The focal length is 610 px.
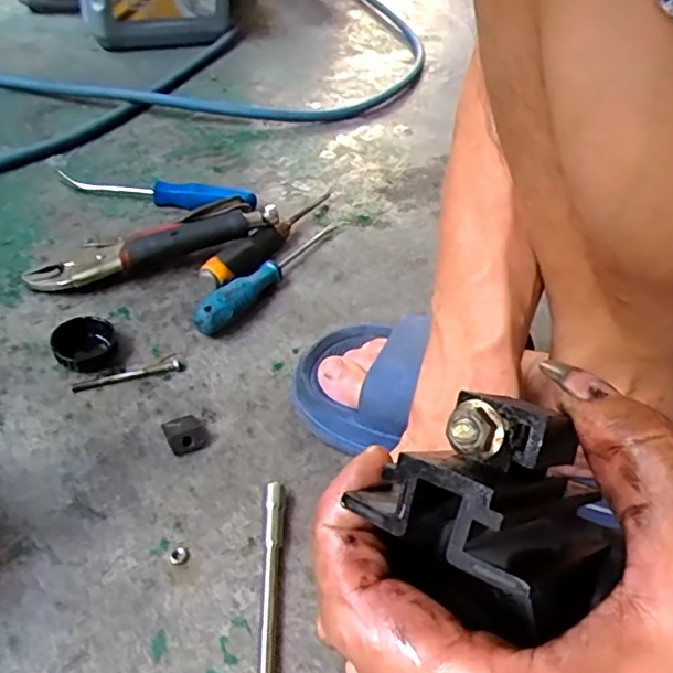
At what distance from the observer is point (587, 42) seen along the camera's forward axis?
17.9 centimetres

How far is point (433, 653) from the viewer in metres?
0.131

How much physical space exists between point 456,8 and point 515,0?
117.7 centimetres

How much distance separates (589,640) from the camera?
0.129 metres

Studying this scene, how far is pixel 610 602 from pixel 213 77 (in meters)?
0.869

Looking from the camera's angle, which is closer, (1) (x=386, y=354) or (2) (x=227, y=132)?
(1) (x=386, y=354)

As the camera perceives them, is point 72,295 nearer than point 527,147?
No

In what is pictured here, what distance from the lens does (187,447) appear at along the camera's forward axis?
0.412 meters

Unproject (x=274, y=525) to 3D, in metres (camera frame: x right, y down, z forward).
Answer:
(-0.038, 0.114, 0.370)

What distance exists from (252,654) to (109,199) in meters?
0.451

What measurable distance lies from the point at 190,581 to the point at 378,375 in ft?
0.555

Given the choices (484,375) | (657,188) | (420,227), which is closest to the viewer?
(657,188)

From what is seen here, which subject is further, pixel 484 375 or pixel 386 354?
pixel 386 354

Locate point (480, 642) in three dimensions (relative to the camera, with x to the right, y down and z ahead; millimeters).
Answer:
(31, 66, 132)

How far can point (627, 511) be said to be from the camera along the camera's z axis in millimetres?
141

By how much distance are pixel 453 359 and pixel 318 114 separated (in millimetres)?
573

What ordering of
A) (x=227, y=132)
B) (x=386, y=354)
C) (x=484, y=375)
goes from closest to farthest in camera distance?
(x=484, y=375) → (x=386, y=354) → (x=227, y=132)

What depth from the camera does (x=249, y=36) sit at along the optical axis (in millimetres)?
978

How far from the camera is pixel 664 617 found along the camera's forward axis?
0.128 m

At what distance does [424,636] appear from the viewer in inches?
5.26

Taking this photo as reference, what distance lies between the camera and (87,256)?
0.509 meters

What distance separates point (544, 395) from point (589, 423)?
0.227m

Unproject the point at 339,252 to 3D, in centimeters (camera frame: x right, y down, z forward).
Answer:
(0.3, -8.2, 59.5)
